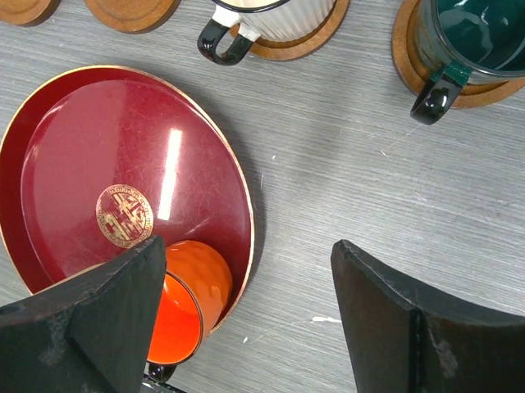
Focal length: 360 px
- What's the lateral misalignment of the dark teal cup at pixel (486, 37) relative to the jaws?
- It comes to 174 millimeters to the right.
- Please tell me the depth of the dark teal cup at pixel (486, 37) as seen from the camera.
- The depth is 258 millimeters.
